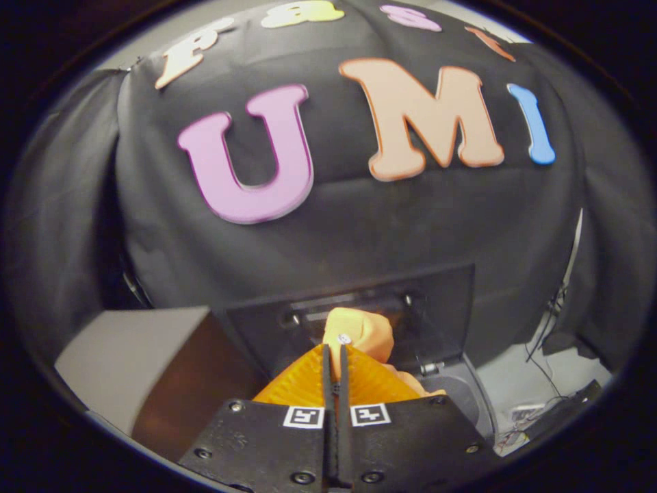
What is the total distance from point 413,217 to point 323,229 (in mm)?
185

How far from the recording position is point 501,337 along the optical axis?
568 mm

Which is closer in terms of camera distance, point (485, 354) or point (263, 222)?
point (263, 222)

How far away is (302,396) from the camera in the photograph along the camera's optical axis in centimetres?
7.6

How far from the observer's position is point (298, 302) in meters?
0.277

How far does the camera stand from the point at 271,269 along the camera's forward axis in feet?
1.628

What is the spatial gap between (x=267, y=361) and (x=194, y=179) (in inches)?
17.63

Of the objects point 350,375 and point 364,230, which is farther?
point 364,230

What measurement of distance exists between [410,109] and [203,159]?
16.77 inches

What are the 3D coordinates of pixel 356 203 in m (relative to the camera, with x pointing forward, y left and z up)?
(0.423, -0.054, 0.095)

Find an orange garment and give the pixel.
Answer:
(359, 332)

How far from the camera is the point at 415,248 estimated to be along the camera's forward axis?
1.498ft

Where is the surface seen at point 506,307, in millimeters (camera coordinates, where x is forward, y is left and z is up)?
(507, -548, -211)

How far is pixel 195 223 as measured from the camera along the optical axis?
458 mm

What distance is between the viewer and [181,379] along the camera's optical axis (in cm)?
16.1

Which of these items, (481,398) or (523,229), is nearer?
(481,398)

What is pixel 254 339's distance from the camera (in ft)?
0.988

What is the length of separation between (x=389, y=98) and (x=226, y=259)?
52.2cm
